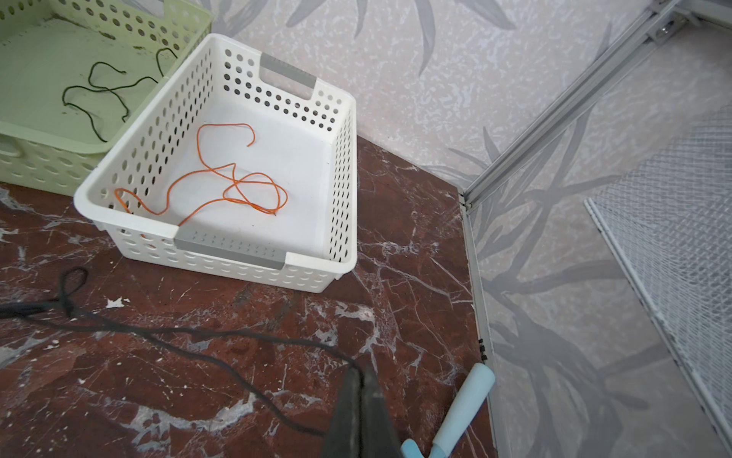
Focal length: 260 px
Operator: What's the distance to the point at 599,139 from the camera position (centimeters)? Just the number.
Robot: 38.9
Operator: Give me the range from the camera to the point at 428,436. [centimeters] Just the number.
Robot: 26.9
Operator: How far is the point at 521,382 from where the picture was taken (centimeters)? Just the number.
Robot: 36.8
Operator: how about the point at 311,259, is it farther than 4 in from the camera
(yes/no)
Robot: yes
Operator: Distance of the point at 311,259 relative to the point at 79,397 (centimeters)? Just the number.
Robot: 18.8
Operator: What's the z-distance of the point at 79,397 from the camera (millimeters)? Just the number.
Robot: 185
